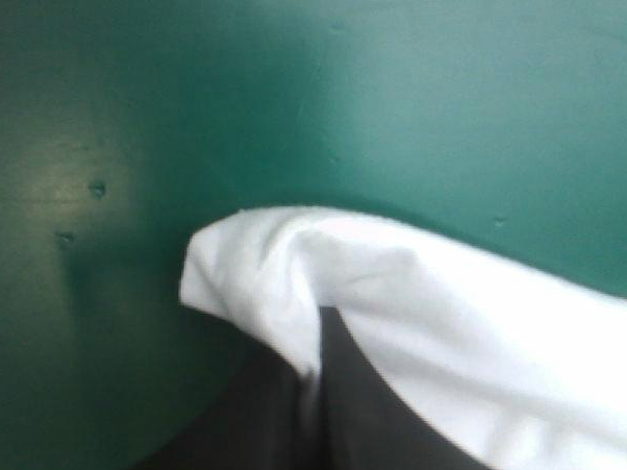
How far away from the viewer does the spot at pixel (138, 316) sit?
119 millimeters

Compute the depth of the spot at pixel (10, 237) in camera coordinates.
110 millimeters

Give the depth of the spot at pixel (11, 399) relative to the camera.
124 millimeters

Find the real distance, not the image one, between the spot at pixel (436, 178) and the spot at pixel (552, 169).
26 millimeters

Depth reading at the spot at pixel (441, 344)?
121 millimeters

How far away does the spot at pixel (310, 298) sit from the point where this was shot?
115 millimeters

